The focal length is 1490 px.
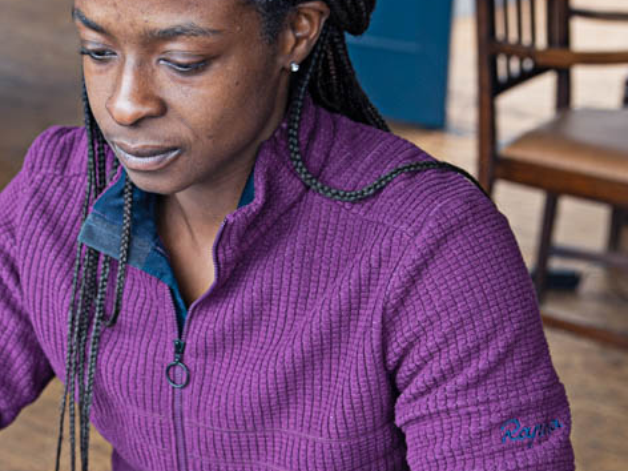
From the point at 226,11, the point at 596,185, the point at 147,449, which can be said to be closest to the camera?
the point at 226,11

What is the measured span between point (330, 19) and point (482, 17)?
6.83 feet

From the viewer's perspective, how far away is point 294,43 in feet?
3.78

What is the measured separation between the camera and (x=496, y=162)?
10.6 ft

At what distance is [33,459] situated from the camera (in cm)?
283

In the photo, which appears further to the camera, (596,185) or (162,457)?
(596,185)

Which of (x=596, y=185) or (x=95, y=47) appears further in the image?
(x=596, y=185)

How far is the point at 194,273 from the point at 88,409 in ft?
0.52

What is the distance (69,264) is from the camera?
4.14 ft

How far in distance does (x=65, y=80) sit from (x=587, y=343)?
261 cm

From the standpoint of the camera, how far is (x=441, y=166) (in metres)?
1.21

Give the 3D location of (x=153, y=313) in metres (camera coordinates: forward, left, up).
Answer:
(1.22, 0.13, -0.06)

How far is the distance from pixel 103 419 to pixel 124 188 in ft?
0.72

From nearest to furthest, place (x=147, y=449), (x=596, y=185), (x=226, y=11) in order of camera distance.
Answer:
1. (x=226, y=11)
2. (x=147, y=449)
3. (x=596, y=185)

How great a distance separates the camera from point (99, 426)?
132 centimetres

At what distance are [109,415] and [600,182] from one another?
2021 millimetres

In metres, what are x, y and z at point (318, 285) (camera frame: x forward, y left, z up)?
(1.17, 0.00, -0.04)

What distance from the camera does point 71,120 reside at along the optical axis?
4913 millimetres

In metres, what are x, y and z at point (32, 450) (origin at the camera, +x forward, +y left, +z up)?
(2.87, 0.55, -0.42)

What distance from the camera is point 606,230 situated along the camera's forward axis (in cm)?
427

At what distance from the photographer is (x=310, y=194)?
119 cm

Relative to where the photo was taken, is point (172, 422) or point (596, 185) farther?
point (596, 185)

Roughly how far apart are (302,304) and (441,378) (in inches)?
5.0
